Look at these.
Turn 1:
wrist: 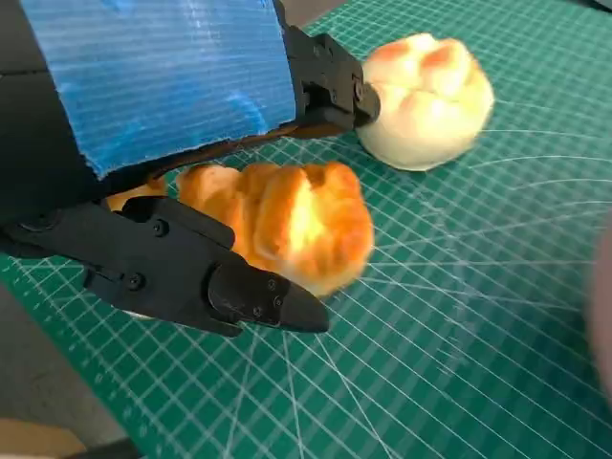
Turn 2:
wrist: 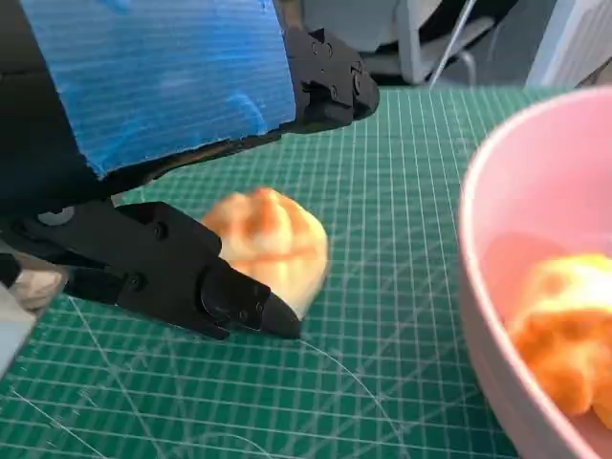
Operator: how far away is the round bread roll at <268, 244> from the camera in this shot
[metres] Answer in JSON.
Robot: {"answer_m": 0.174}
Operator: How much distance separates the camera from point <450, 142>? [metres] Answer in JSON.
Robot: {"answer_m": 0.283}
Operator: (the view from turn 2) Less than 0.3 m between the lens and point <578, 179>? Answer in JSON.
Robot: {"answer": true}
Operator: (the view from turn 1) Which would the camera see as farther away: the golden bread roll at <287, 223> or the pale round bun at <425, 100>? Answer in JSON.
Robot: {"answer": "pale round bun"}
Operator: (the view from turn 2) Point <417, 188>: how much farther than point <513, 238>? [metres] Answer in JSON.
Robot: {"answer_m": 0.074}
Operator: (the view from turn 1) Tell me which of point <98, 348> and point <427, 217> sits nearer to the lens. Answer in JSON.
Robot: {"answer": "point <98, 348>"}
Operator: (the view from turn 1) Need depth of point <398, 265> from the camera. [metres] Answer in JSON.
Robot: {"answer_m": 0.165}
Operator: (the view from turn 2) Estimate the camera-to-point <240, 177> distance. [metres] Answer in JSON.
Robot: {"answer_m": 0.272}
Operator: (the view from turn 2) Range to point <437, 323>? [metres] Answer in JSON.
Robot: {"answer_m": 0.185}
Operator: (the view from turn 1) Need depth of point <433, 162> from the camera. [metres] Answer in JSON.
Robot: {"answer_m": 0.184}
